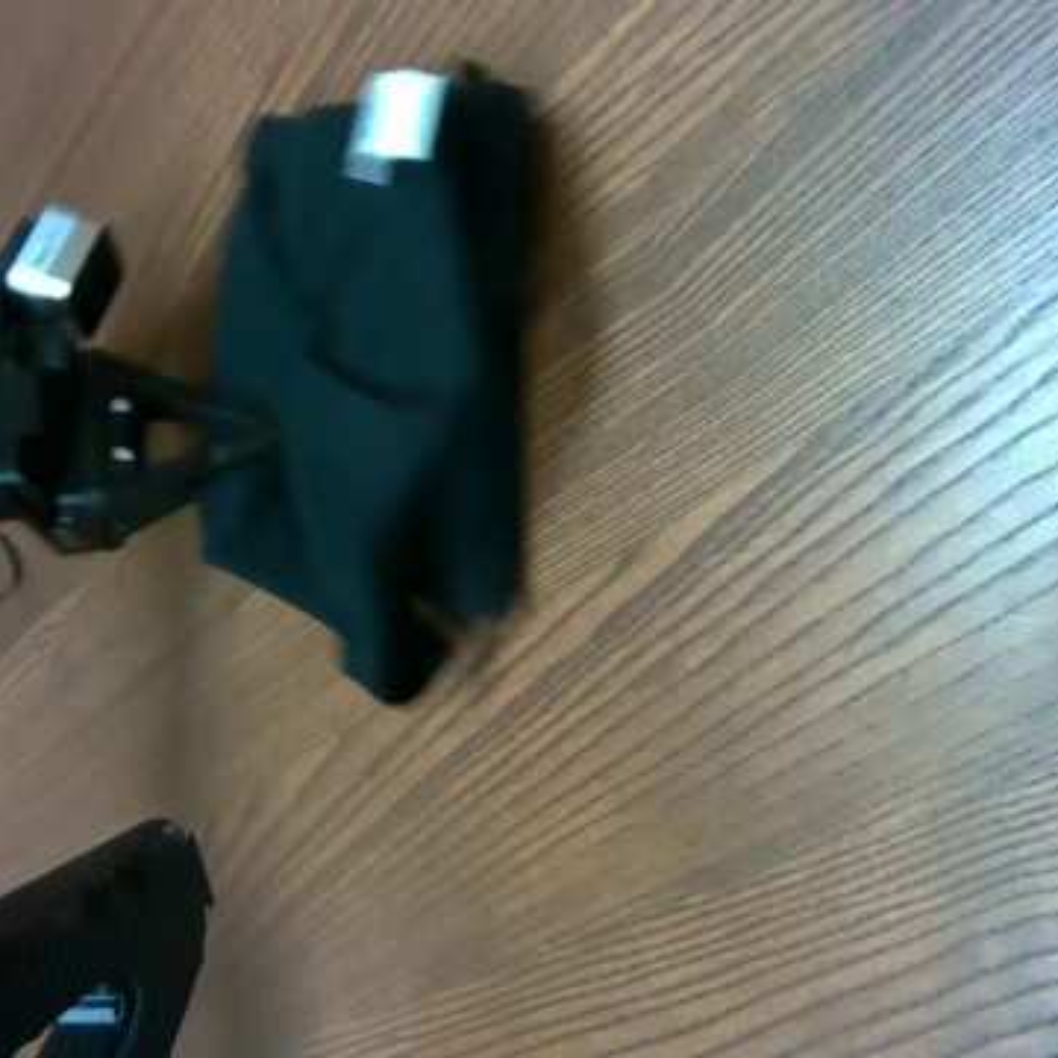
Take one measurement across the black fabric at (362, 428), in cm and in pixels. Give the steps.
Physical size ≈ 19.2 cm
Opposite edges: (356, 679), (368, 183)
Size in pixels = √((368 - 356)² + (679 - 183)²) = 496 px
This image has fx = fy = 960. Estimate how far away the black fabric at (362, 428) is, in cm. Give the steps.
Distance = focal length · physical size / size in pixels = 960 · 19.2 / 496 = 37.2 cm
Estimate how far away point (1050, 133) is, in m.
0.262
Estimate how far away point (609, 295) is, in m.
0.344
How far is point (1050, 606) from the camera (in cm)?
27.0
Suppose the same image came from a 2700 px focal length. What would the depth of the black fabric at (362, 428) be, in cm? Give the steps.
Distance = focal length · physical size / size in pixels = 2700 · 19.2 / 496 = 104.5 cm
